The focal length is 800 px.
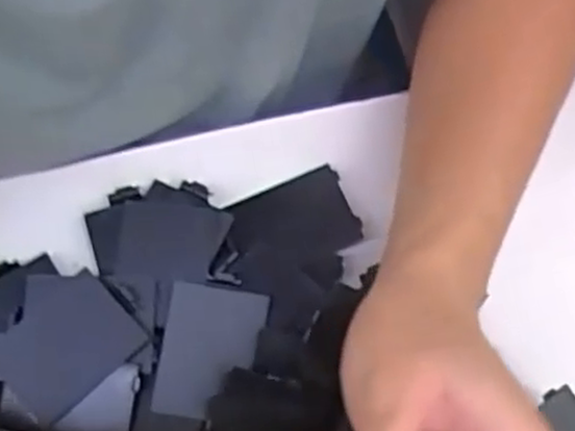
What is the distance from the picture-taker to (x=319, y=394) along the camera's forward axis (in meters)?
0.360

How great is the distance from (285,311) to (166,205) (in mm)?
80

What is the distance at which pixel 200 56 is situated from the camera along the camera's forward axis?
0.368 meters

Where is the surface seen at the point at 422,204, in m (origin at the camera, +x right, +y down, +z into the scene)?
(0.054, -0.004, 0.320)

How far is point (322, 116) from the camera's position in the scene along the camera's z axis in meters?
0.424

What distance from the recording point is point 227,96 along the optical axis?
41.3 centimetres

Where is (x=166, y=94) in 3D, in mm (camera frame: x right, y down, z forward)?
(-58, -58, 386)

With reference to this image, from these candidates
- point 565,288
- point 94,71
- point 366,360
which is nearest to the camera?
point 366,360

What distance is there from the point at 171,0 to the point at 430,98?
0.130 meters

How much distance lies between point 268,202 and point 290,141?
0.127 ft

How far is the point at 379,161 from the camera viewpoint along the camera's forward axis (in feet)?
1.336

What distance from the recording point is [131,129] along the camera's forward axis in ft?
1.338

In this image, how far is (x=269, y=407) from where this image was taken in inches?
14.29

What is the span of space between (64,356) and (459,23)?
24.6 centimetres

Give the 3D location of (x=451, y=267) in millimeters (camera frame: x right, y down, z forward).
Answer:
(61, 19, 297)

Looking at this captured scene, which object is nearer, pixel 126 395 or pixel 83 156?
pixel 126 395

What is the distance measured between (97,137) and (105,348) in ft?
0.347

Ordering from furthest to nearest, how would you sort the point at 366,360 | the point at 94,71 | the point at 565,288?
the point at 565,288, the point at 94,71, the point at 366,360

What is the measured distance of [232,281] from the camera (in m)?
0.385

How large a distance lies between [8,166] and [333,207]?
165mm

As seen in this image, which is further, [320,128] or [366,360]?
[320,128]

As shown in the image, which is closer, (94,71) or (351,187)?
(94,71)

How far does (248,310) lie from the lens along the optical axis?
380mm
